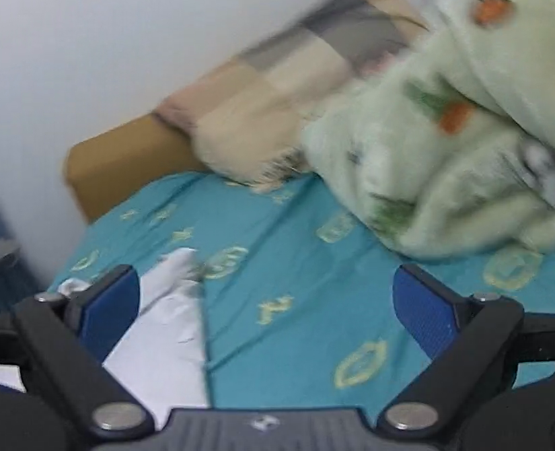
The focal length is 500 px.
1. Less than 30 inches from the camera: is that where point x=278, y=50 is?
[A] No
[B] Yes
A
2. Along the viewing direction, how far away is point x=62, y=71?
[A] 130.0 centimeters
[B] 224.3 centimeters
A
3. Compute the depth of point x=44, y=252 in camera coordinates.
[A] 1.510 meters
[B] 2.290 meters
A
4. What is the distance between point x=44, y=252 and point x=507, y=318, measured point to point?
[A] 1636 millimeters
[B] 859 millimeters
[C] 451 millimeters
A
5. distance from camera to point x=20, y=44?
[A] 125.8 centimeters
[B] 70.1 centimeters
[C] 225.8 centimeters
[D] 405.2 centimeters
A
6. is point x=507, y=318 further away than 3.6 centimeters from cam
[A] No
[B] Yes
B
